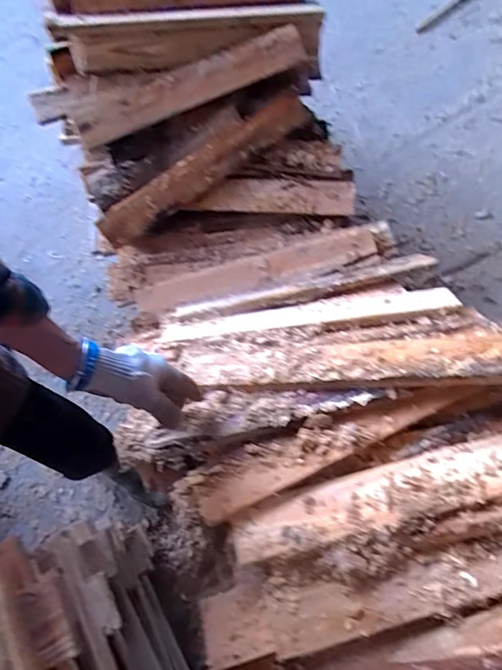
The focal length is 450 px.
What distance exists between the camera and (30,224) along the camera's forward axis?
133.7 centimetres

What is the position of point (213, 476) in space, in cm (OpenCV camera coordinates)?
(-4.9, 18.2, 57.7)

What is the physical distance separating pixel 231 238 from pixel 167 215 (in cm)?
14.6

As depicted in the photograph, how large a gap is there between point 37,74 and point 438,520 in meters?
1.876

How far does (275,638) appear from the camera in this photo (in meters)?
0.493

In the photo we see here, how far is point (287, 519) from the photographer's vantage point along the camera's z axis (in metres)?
0.547

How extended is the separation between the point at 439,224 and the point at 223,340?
0.821m

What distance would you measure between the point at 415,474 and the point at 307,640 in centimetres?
22.4

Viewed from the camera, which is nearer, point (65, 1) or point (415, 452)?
point (415, 452)

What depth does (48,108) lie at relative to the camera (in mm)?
1071

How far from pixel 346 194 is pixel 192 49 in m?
0.444

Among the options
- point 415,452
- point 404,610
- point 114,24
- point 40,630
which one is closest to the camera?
point 40,630

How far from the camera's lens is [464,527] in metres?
0.515

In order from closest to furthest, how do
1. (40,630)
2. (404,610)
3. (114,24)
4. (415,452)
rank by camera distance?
(40,630) → (404,610) → (415,452) → (114,24)

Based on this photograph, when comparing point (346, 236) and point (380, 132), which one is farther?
point (380, 132)

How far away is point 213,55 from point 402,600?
3.312 ft

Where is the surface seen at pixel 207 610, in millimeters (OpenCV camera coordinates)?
(-52, 325, 528)

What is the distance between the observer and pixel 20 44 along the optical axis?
1.582 m

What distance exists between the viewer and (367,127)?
1.400 metres

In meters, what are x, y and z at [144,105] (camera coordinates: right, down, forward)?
(-0.226, -0.486, 0.951)

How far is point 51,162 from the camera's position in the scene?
1408 millimetres

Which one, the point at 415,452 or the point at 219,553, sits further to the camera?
the point at 219,553

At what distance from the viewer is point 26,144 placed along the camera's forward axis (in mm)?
1447
